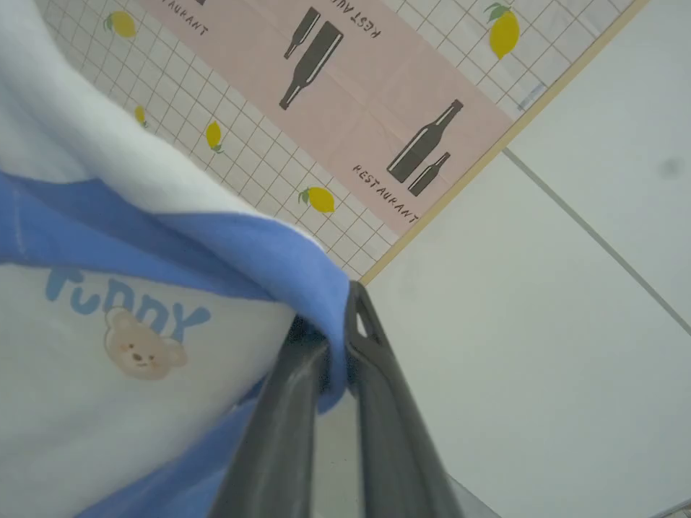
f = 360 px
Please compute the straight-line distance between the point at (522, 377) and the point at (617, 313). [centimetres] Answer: approx. 29.2 cm
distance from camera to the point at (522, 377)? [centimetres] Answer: approx. 102.6 cm
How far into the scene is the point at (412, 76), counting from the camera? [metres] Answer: approx. 0.688 m
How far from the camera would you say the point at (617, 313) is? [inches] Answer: approx. 36.6 in
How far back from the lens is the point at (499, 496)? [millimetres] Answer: approx. 1166 mm
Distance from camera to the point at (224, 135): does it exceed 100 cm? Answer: nope
